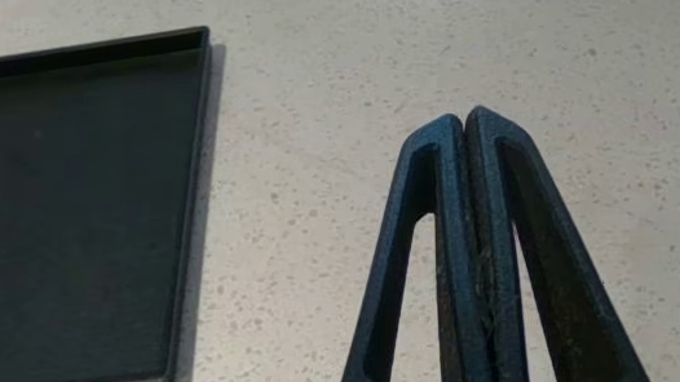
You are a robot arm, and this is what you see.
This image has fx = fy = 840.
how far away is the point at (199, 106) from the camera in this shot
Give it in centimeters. I'd say 48.6 centimeters.
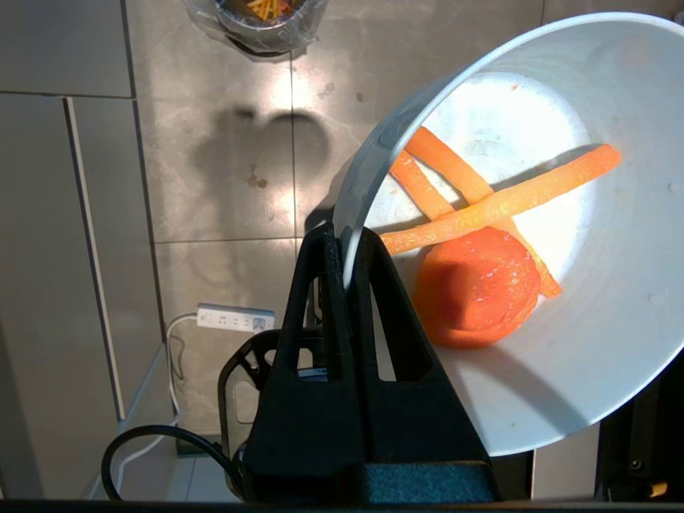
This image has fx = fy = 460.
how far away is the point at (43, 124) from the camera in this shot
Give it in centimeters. I'd say 59.2 centimeters.
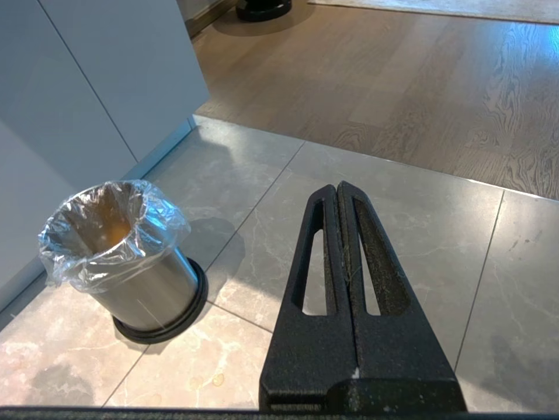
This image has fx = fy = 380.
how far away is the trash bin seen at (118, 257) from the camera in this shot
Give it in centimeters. I'd say 64.3 centimeters.
